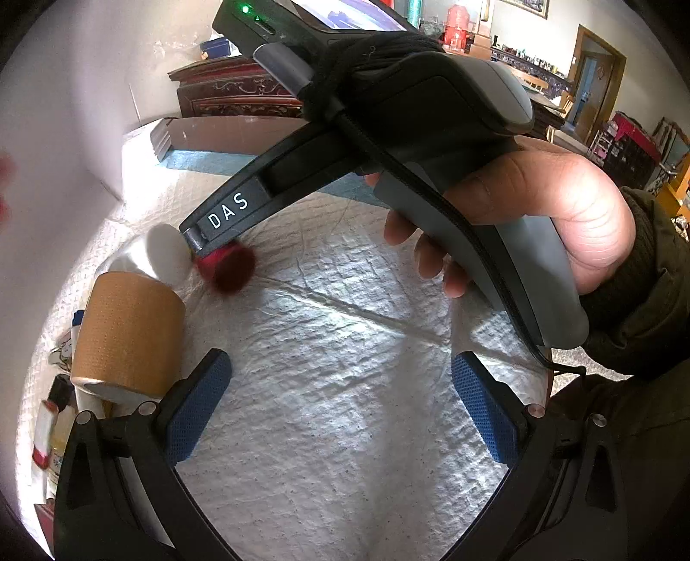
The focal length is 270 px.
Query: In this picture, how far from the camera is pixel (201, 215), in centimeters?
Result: 10.1cm
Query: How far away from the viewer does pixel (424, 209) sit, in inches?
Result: 3.9in
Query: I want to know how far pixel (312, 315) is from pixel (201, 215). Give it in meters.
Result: 0.069m
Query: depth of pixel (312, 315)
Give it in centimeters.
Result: 12.7cm
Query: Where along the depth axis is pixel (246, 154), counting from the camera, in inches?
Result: 8.7in
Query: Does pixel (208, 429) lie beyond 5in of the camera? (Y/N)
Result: N
